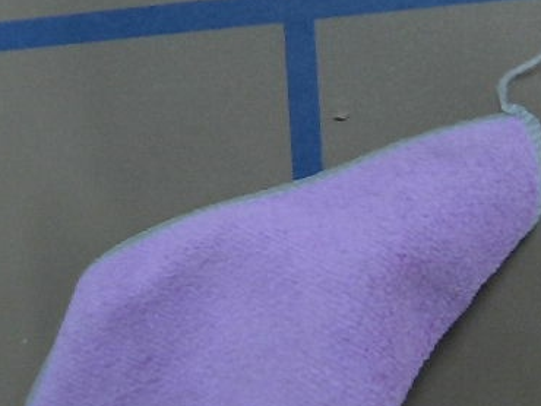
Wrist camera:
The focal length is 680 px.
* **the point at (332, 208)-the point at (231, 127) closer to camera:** the point at (332, 208)
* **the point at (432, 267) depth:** 18.2 centimetres
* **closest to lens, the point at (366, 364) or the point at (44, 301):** the point at (366, 364)
